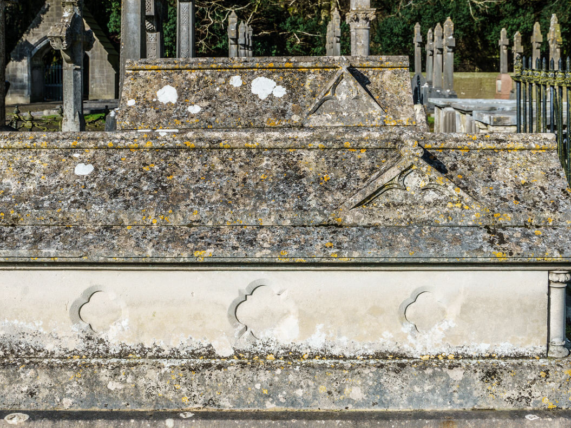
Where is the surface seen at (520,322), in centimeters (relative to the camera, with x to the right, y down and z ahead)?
(100, 47, 287)

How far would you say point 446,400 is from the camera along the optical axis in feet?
9.28

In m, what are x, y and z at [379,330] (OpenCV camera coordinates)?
(0.40, 0.50, 2.86)

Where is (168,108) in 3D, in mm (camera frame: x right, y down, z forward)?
(-908, -815, 5023)

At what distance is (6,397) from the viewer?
277cm

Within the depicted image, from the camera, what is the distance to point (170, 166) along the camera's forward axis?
295 cm

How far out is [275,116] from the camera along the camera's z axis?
516cm

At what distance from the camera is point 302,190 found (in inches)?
113

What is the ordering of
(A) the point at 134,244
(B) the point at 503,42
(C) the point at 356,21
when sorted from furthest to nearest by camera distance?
(B) the point at 503,42 > (C) the point at 356,21 > (A) the point at 134,244

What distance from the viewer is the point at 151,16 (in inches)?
428

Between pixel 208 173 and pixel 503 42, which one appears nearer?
pixel 208 173

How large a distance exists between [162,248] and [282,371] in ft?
2.41

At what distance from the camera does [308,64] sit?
5474 millimetres

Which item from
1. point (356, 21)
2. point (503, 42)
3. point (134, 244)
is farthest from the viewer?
point (503, 42)

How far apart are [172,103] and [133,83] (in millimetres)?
366

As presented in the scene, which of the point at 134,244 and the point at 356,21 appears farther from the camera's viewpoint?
the point at 356,21

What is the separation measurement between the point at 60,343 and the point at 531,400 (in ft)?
6.67

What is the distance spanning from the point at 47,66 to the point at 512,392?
29.6 m

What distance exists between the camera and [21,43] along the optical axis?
23.6 meters

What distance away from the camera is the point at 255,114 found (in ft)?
16.9

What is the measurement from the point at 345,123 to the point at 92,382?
3151mm

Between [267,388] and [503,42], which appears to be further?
[503,42]

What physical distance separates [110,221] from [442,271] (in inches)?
56.3
